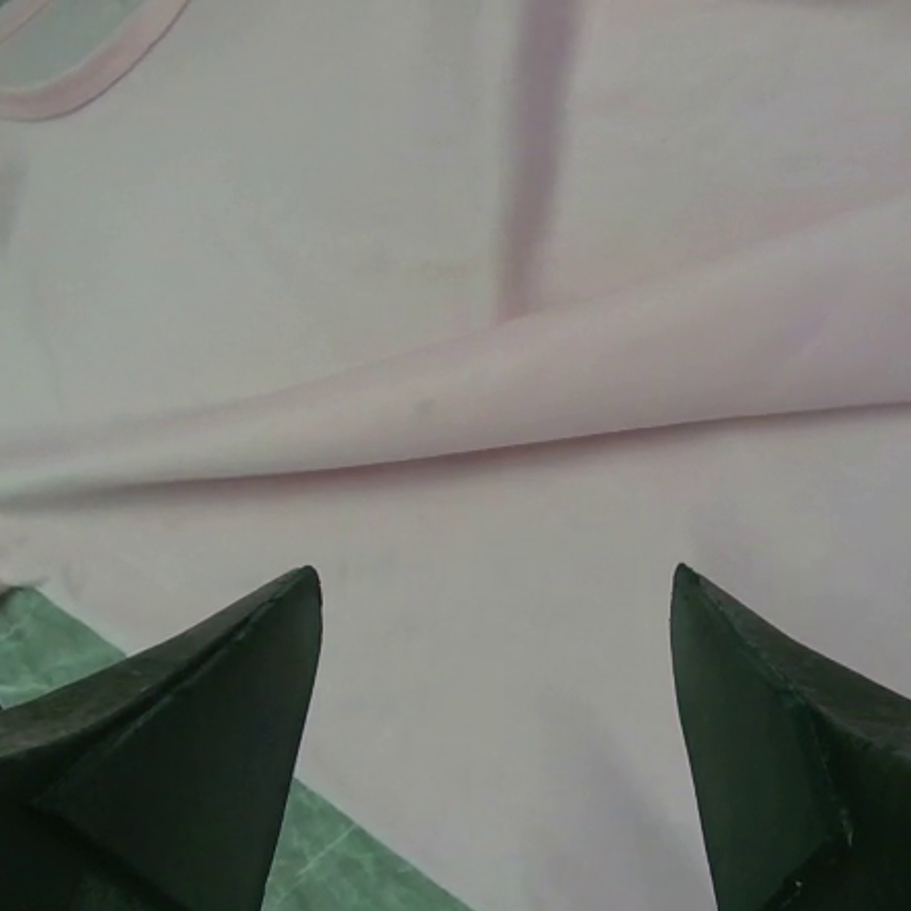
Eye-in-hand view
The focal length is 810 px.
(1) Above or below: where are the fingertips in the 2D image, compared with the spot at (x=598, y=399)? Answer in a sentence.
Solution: The fingertips appear below the spot at (x=598, y=399) in the 2D image.
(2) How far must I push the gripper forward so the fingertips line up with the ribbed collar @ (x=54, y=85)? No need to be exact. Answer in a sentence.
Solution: Along where the gripper points, the separation between its tips and the ribbed collar @ (x=54, y=85) is 28 centimeters.
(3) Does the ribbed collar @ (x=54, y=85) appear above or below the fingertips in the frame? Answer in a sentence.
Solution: In the frame, the ribbed collar @ (x=54, y=85) is above the fingertips.
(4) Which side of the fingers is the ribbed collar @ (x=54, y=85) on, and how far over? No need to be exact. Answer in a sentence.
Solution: Seen from the wrist camera, the ribbed collar @ (x=54, y=85) is offset from the fingertips by 20 centimeters to the left.
